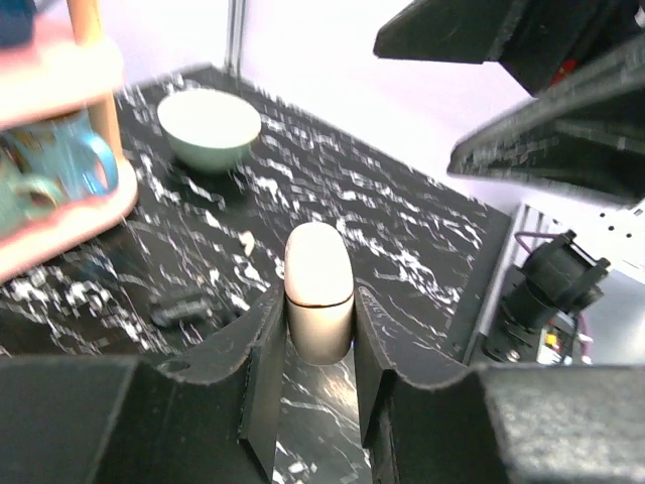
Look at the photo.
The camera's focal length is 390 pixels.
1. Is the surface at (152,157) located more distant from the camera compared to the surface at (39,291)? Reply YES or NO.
YES
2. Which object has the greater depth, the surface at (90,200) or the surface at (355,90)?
surface at (355,90)
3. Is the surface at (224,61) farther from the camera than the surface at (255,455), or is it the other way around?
surface at (224,61)
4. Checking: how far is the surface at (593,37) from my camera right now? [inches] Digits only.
7.0
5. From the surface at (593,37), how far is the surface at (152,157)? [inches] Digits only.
23.7
